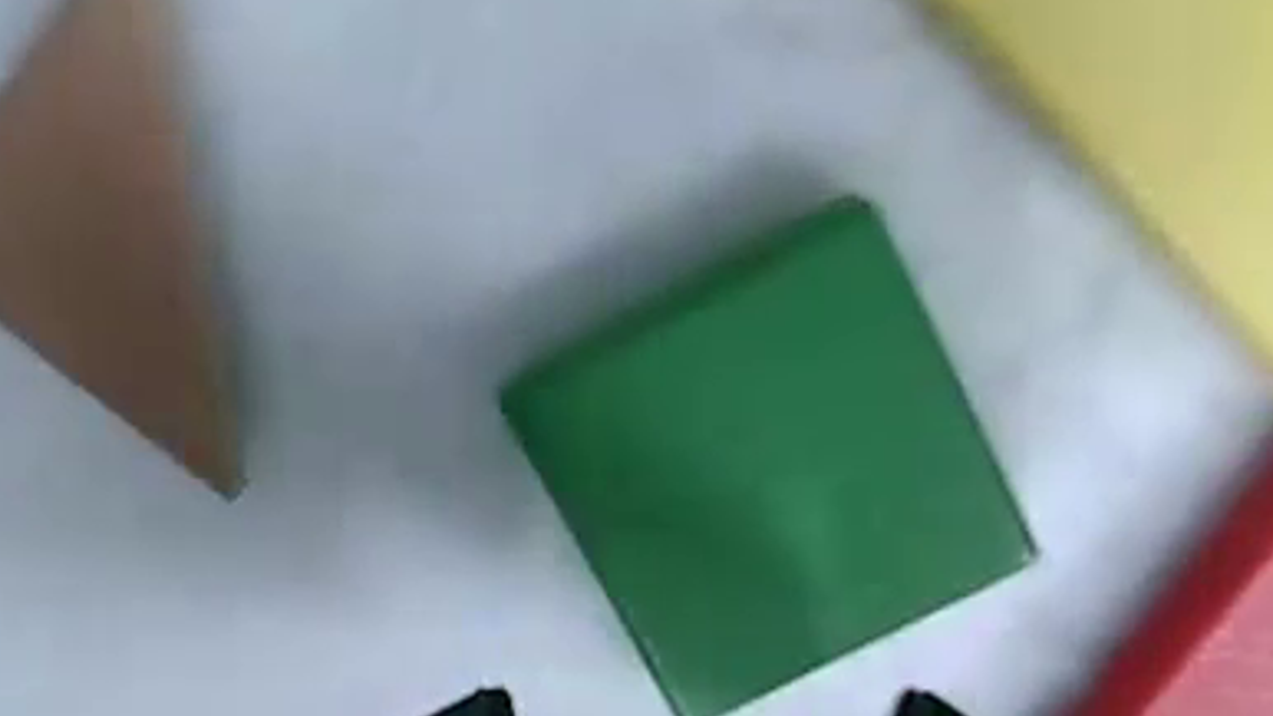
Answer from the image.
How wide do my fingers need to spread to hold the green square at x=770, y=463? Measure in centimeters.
~3.6 cm
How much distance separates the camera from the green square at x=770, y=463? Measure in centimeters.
~12.8 cm
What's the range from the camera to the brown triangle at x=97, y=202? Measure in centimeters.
~11.9 cm
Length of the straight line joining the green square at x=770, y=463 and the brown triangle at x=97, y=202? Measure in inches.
~2.3 in
